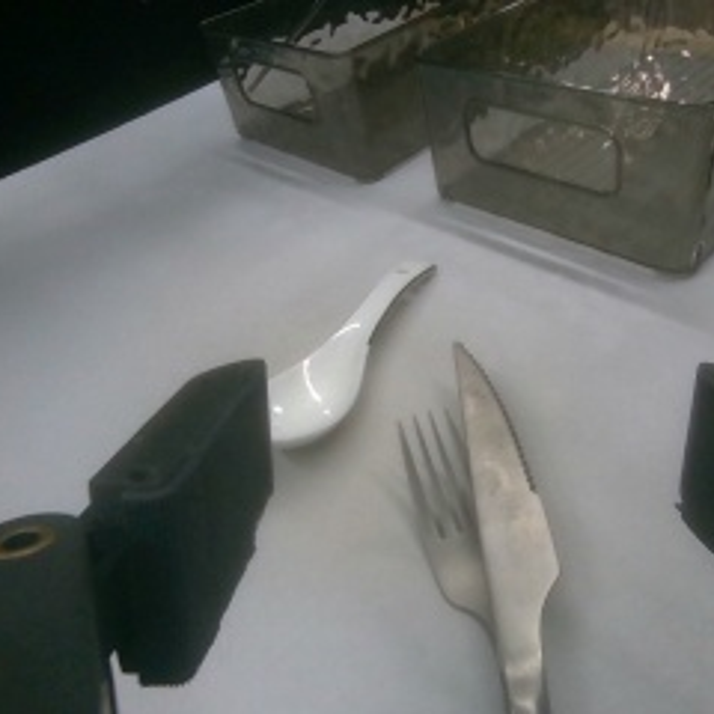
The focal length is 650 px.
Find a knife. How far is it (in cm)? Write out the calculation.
Pixel: (519, 548)
Endpoints: (479, 531), (547, 521)
Apparent size = √((547 - 479)² + (531 - 521)²) = 69 px
Real size ≈ 2.0 cm
Distance from the camera = focal length · real size / apparent size = 650 · 2.0 / 69 = 18.8 cm
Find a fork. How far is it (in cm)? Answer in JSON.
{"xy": [435, 474], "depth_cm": 22.5}
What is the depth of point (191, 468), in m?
0.071
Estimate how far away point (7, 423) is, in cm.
28.3
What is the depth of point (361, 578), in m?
0.201
